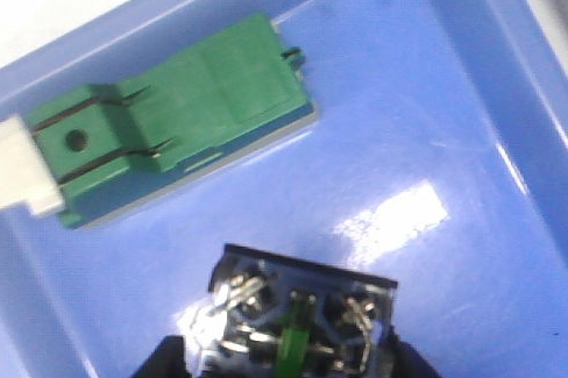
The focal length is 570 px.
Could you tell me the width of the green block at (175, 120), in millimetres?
46 mm
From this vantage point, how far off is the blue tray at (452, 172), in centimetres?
25.2 cm
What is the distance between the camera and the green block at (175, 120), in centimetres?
22.7 cm
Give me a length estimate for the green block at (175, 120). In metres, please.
0.104 m
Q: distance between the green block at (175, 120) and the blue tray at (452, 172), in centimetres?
12.1 cm
